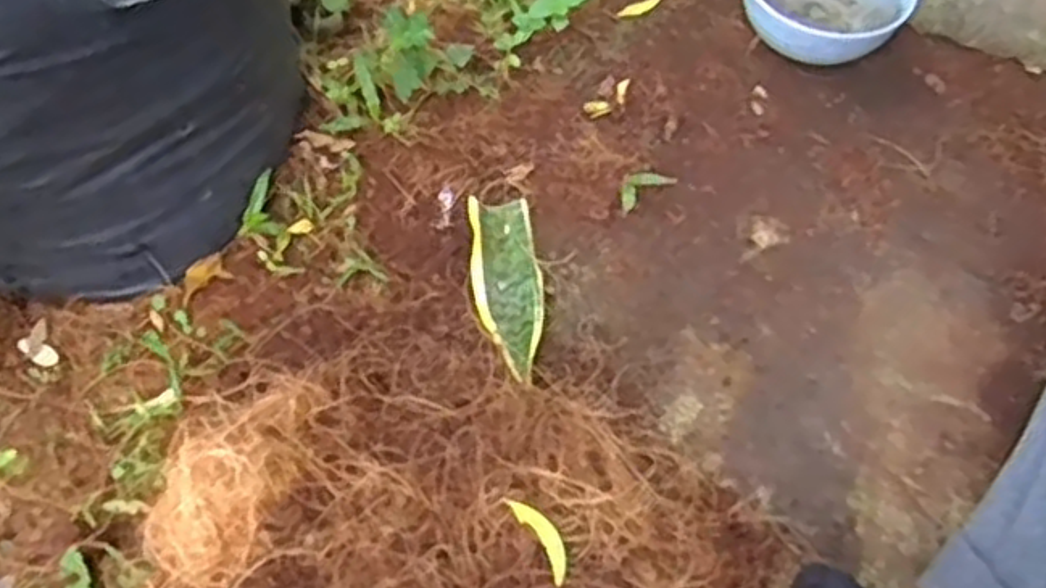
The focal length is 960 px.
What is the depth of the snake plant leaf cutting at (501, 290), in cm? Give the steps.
Edge pixels: (517, 198), (524, 383)
Physical span ≈ 13.4 cm
Span in the image = √((524 − 517)² + (383 − 198)²) = 185 px
Depth = focal length × physical span / span in the image = 960 × 13.4 / 185 = 69.5 cm
